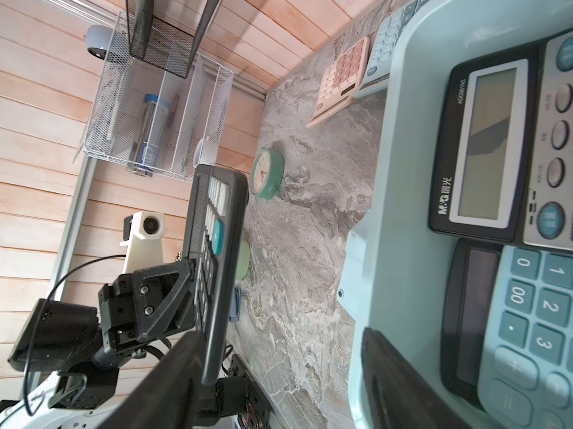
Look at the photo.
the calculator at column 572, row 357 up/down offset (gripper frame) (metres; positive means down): 0.049
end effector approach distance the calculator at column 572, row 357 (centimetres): 2.9
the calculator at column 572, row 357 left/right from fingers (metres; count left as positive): -0.160
